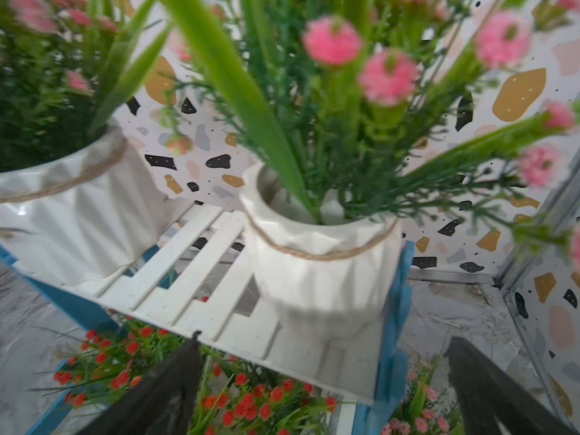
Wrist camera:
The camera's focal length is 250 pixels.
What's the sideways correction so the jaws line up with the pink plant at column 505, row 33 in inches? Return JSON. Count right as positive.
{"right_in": 1.4}
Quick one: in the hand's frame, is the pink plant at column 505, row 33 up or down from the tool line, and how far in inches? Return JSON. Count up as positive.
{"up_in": 3.7}
